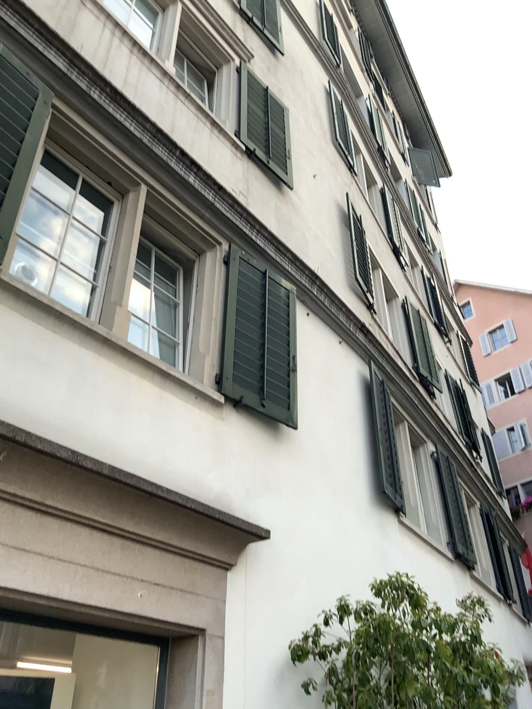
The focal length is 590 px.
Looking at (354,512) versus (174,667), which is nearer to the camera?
(174,667)

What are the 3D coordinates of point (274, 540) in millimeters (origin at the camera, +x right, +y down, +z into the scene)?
(47, 1227, 3887)

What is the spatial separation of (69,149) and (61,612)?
2.72 meters

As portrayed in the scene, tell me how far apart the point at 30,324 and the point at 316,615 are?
258cm

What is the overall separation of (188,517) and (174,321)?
1.48 meters

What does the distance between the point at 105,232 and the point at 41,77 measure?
0.96 metres

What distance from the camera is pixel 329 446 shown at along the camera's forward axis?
4.93 meters

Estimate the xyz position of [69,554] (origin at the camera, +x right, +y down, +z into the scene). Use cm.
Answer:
(-87, 88, 261)

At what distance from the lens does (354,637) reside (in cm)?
333

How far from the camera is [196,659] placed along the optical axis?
3.07m

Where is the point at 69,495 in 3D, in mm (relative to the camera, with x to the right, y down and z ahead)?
(-879, 636, 2639)

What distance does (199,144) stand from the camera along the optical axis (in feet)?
15.8

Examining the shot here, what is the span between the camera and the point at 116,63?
428 cm

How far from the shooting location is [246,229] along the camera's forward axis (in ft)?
15.7

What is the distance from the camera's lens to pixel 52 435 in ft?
9.19

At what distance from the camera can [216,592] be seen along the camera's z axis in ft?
10.8

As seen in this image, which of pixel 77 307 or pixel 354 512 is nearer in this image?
pixel 77 307

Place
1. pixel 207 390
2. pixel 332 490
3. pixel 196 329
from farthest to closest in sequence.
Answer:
pixel 332 490 > pixel 196 329 > pixel 207 390

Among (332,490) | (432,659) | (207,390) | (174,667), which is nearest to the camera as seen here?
(174,667)

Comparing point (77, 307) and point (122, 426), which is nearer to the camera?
point (122, 426)

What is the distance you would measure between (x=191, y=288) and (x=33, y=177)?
1340mm

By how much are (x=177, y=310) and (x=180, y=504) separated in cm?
156

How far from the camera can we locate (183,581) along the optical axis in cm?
311
